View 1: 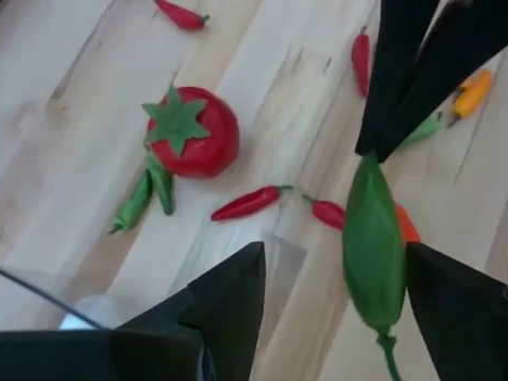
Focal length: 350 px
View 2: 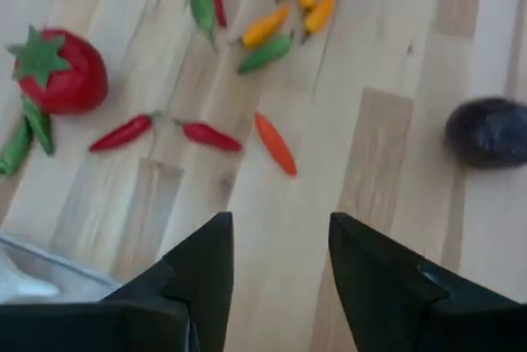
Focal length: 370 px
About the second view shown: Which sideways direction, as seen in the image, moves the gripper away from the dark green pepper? right
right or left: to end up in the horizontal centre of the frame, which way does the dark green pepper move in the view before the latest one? left
